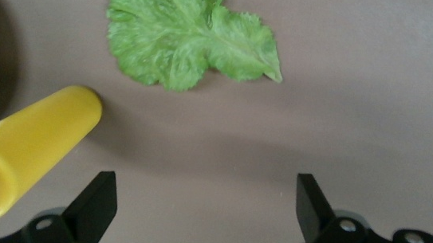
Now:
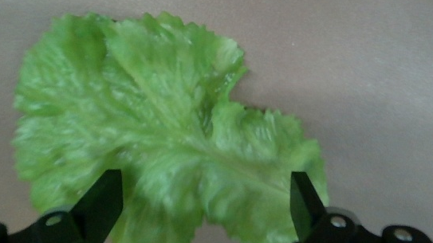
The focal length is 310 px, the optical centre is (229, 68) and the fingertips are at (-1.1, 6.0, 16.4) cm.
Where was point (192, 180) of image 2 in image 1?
[203, 49]
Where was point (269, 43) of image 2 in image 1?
out of view
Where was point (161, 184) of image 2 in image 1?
[186, 50]
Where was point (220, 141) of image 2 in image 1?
[216, 29]
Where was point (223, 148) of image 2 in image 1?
[218, 33]
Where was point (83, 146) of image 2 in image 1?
[145, 35]
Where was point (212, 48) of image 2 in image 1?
out of view
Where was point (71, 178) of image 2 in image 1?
[140, 52]
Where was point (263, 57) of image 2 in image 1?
out of view
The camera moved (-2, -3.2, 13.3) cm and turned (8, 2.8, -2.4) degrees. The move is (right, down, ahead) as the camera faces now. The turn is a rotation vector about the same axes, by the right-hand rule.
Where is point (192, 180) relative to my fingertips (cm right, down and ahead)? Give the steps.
Same point in image 1: (203, 49)
Lens distortion: small
With the camera's turn undone = (203, 49) rotated by (-8, -2.8, 2.4) degrees = (188, 91)
Shift in y = 91 - 180 = -89 px
Pixels from centre = 91 - 68 = 23 px
Depth = (focal length · move down - pixels from centre · move ahead) / shift = (310 · (-3.2) - 23 · 13.3) / (-89) = (-992 - 305.9) / (-89) = -1297.9 / (-89) = 14.6 cm
Right of the camera = (x - centre x) · depth / focal length = (192 - 229) · 14.6 / 310 = -1.7 cm
Down from the camera = (y - centre y) · depth / focal length = (180 - 68) · 14.6 / 310 = 5.3 cm
From the fingertips = (right, down, depth) - fingertips = (-1.7, 5.3, 14.6) - (-1.1, 6.0, 16.4) = (-0.6, -0.7, -1.8) cm
Between the fingers? yes
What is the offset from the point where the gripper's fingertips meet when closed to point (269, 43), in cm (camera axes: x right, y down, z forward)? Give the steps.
Same point in image 1: out of view, so can't triangulate
Depth by eye ≈ 15.9 cm
Right of the camera = (x - centre x) · depth / focal length = (269 - 229) · 15.9 / 310 = 2.1 cm
Down from the camera = (y - centre y) · depth / focal length = (43 - 68) · 15.9 / 310 = -1.3 cm
From the fingertips = (right, down, depth) - fingertips = (2.1, -1.3, 15.9) - (-1.1, 6.0, 16.4) = (3.2, -7.3, -0.5) cm
Between the fingers? no
